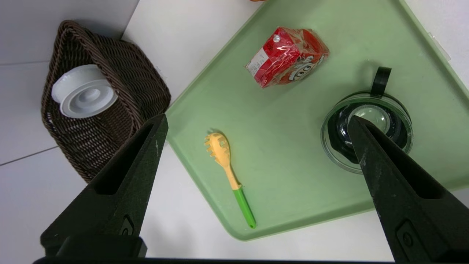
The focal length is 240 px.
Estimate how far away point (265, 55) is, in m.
0.198
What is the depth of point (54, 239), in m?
0.058
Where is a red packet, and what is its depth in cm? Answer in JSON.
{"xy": [294, 51], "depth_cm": 18.9}
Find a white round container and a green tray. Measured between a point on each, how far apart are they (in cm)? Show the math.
White round container: at (83, 94), depth: about 42.3 cm
Green tray: at (302, 193), depth: about 33.1 cm
Offset across the image: about 39.6 cm
Depth offset = 42.3 - 33.1 = 9.2 cm
Total distance = sqrt(offset across the image^2 + depth offset^2) = sqrt(39.6^2 + 9.2^2) = 40.7 cm
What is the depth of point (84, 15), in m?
0.350
